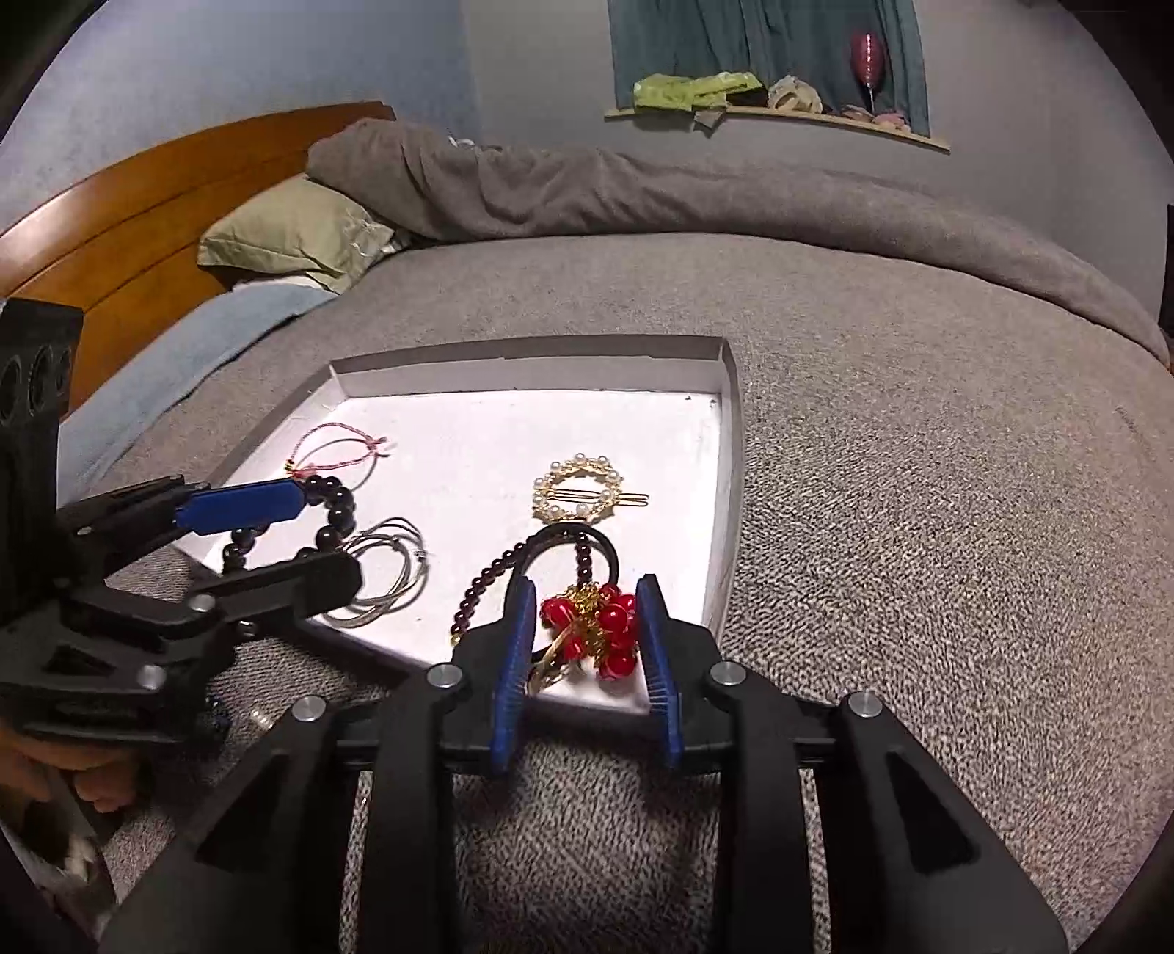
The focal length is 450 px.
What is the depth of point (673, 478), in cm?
19.6
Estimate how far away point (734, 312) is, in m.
0.355
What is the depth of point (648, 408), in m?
0.237
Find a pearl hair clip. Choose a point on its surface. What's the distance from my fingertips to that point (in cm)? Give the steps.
Where the fingertips would meet: at (585, 606), depth ≈ 12.9 cm
Pearl hair clip: at (593, 505), depth ≈ 19.0 cm
Forward = object depth - fingertip depth = 19.0 - 12.9 = 6.1 cm
Right of the fingertips ≈ 0.4 cm
Down from the fingertips ≈ -2.7 cm
Distance = √(forward² + right² + down²) = √(6.1² + 0.4² + (-2.7)²) = 6.7 cm
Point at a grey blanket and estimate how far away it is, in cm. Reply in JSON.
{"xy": [409, 173], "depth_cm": 72.2}
